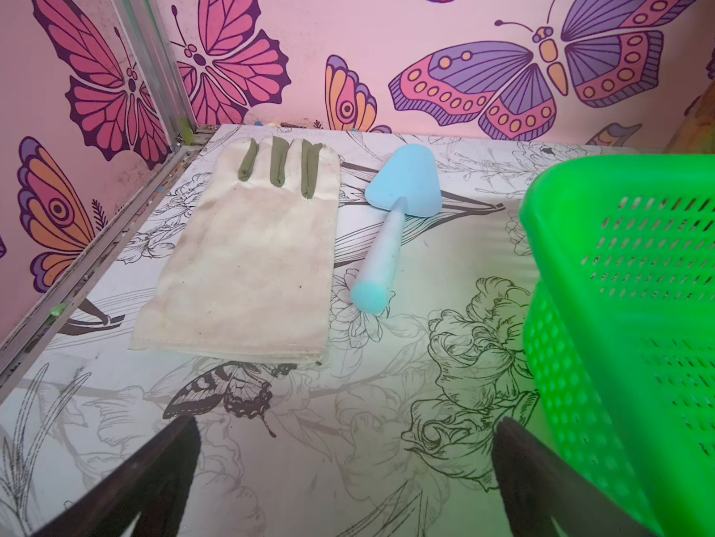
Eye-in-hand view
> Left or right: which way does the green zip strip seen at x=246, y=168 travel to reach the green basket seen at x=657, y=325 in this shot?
right
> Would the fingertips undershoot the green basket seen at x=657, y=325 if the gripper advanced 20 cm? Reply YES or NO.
NO
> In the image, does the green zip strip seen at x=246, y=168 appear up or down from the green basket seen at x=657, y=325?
up
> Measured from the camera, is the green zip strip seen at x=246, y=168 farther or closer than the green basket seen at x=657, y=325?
farther
